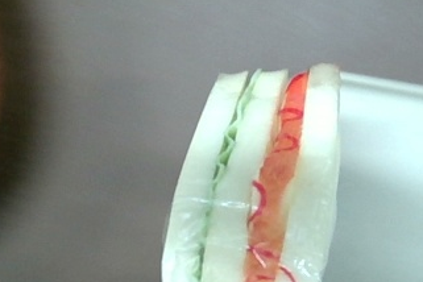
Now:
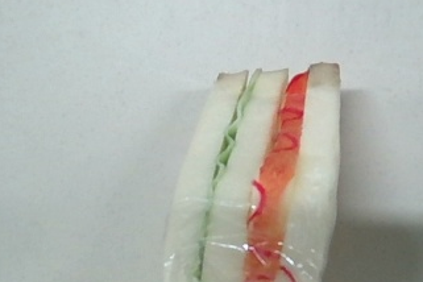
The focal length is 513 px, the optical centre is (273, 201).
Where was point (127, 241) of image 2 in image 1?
out of view
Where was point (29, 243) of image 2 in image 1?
out of view
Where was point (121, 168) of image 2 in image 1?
out of view
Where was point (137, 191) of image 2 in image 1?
out of view
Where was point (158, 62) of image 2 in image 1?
out of view
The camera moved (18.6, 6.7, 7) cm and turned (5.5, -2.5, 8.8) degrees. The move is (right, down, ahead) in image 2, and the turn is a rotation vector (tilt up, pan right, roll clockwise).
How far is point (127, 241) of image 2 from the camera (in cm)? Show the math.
In image 1: out of view, so can't triangulate
Estimated depth ≈ 23.8 cm
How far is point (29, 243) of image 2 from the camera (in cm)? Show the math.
In image 1: out of view, so can't triangulate
Estimated depth ≈ 24.4 cm
